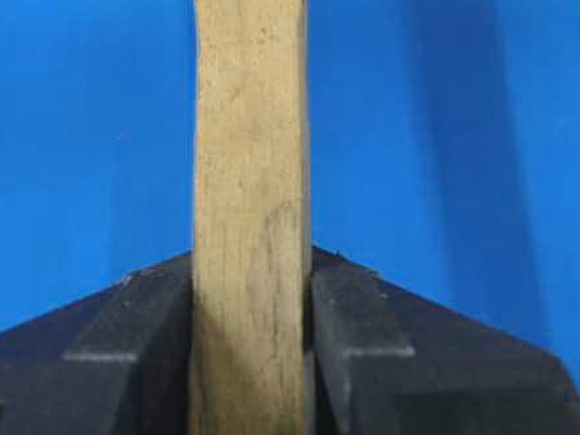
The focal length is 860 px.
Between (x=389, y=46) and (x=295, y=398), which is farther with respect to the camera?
(x=389, y=46)

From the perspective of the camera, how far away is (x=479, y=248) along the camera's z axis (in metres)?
0.24

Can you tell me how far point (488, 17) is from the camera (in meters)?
0.26

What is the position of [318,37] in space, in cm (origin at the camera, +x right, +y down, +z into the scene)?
(0.8, -5.3, 25.4)

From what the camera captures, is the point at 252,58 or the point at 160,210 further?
the point at 160,210

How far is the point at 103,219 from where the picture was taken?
0.24 m

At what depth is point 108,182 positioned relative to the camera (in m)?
0.24

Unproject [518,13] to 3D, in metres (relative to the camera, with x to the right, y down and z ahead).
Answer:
(0.068, -0.061, 0.257)

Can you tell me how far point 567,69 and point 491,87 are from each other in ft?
0.08

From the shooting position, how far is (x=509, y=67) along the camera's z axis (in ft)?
0.83

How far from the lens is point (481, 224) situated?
0.24m

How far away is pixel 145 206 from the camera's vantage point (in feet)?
0.78

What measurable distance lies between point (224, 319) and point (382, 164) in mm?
128

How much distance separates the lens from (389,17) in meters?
0.26

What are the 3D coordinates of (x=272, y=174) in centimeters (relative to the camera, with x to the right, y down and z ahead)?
(-0.3, -0.6, 12.6)

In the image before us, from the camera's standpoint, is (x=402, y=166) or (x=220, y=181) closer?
(x=220, y=181)

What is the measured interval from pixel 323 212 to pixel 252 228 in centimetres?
11.5

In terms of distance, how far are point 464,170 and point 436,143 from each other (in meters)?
0.01

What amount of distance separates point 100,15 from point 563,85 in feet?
0.45

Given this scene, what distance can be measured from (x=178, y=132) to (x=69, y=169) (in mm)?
33

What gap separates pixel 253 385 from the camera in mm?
122
